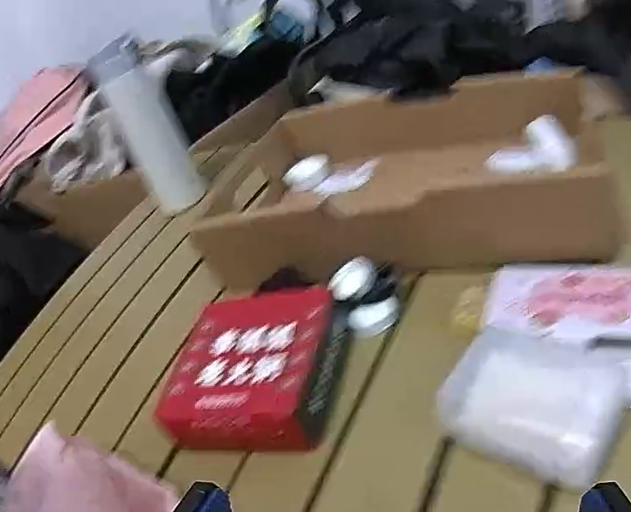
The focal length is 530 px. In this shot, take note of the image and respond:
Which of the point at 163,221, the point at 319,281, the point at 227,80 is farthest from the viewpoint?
the point at 227,80

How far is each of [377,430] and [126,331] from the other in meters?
0.283

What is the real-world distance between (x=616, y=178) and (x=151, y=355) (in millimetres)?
418

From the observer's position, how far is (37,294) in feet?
2.704

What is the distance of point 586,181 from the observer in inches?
11.00

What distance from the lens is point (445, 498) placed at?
0.230m

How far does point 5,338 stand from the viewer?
2.687 ft

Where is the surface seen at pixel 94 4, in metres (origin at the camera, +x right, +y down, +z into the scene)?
(-0.695, -0.783, 1.384)

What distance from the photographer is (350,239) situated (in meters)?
0.364

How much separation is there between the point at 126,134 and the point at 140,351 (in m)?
0.274

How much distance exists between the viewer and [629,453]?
0.689 ft

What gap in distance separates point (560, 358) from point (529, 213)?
109 millimetres

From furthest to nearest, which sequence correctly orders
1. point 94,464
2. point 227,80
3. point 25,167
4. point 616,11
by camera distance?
1. point 25,167
2. point 227,80
3. point 616,11
4. point 94,464

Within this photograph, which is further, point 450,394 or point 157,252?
point 157,252

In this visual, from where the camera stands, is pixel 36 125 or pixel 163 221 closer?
pixel 163 221

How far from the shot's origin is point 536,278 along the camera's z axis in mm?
307

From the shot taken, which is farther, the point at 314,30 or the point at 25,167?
the point at 25,167

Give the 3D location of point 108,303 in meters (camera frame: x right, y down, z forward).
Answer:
(-0.219, 0.042, 0.522)

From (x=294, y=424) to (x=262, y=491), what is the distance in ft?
0.149

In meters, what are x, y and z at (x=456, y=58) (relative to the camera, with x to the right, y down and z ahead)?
(0.175, -0.268, 0.649)

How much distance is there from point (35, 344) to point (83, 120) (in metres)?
0.512

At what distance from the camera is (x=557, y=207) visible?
29.5 cm

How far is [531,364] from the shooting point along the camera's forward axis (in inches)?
9.20
